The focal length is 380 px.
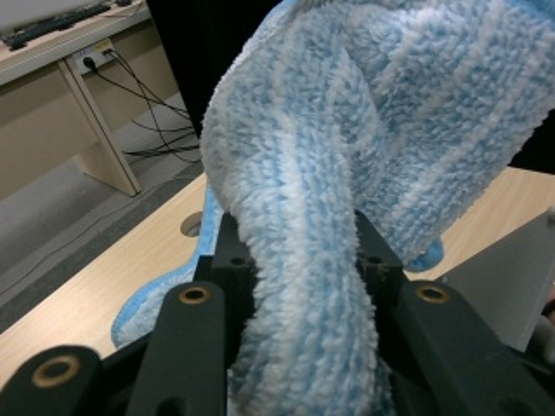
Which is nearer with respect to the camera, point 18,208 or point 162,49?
point 162,49

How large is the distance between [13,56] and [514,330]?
5.267ft

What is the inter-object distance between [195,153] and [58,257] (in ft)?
2.753

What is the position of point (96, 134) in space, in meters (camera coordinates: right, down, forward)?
(-0.773, -0.314, 1.566)

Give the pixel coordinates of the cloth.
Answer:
(344, 174)

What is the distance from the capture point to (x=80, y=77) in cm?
142.6

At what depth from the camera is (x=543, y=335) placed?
0.473 ft

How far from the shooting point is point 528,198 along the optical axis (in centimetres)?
42.3

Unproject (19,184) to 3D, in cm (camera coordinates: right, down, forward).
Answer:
(-98.4, -9.0, 138.4)

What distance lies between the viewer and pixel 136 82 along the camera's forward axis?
162.4 centimetres

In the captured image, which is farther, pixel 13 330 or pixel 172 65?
pixel 172 65

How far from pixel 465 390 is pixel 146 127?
2.460m

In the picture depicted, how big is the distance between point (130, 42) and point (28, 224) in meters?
1.037

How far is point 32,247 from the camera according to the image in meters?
1.664

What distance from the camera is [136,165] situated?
2.033 m

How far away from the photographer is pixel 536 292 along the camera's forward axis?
0.127 m

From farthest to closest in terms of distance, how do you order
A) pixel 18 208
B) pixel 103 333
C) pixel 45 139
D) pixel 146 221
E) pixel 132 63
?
pixel 18 208 → pixel 132 63 → pixel 45 139 → pixel 146 221 → pixel 103 333

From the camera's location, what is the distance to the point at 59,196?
6.442 ft
